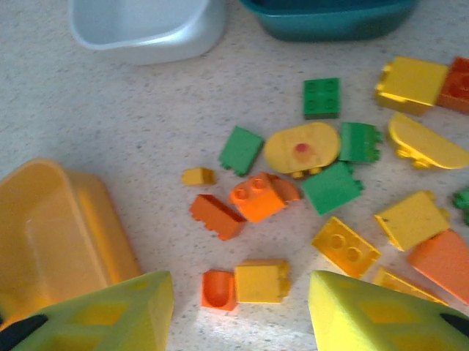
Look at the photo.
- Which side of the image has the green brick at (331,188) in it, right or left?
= right
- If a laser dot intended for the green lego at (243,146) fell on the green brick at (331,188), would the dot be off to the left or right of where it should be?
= right
